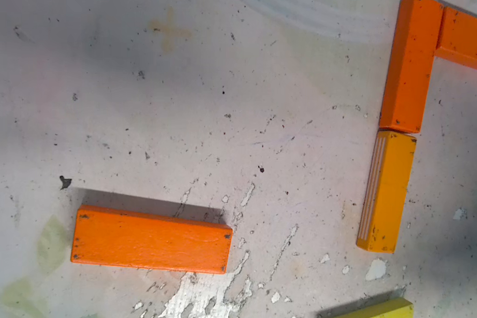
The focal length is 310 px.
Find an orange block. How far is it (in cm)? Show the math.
Position in the image: (135, 239)
Edges: (74, 233), (228, 253)
Size in pixels = sqrt((228 - 74)^2 + (253 - 233)^2) = 155 px
Actual size ≈ 8.8 cm
Distance = focal length * actual size / size in pixels = 310 * 8.8 / 155 = 17.6 cm
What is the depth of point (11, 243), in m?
0.171
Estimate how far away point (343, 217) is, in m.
0.245
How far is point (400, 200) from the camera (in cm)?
24.4
